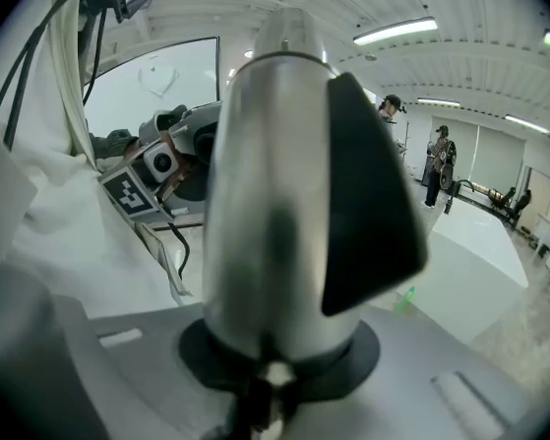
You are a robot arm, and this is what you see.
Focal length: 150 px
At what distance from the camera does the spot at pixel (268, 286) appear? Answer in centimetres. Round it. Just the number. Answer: 6
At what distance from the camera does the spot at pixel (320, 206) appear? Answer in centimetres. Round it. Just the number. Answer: 6
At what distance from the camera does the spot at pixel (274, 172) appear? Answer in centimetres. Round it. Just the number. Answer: 6
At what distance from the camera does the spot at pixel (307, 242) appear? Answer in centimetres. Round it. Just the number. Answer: 6
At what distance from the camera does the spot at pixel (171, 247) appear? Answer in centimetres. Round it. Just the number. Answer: 148
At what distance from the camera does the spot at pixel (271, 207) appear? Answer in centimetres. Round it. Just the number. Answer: 6
